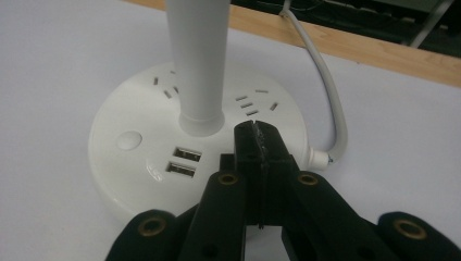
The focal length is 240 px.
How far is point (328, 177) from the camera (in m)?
0.146
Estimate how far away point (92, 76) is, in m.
0.188
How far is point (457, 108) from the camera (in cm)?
19.4
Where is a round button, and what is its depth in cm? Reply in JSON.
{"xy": [129, 140], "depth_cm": 11.8}
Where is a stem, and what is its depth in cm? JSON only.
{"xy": [196, 65], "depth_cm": 9.2}
